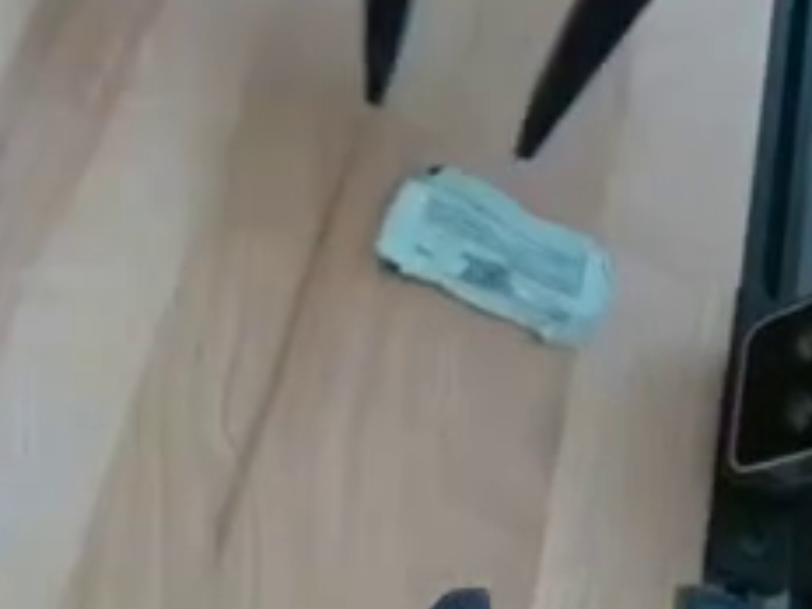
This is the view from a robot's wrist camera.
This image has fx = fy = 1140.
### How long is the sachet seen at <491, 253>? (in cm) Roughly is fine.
6

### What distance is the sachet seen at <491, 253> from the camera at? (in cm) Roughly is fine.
26

